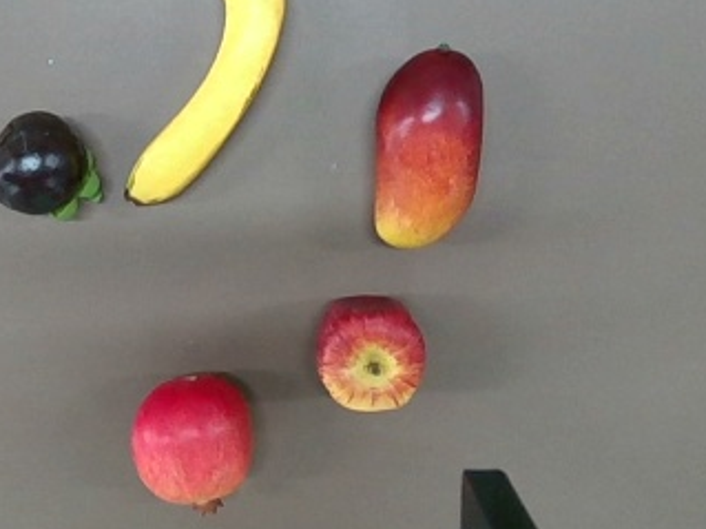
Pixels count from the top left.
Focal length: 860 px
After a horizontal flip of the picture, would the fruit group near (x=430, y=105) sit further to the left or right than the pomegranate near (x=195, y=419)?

left

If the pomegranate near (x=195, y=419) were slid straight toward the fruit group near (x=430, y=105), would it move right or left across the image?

right

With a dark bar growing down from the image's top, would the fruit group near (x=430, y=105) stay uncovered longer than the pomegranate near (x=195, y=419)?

no

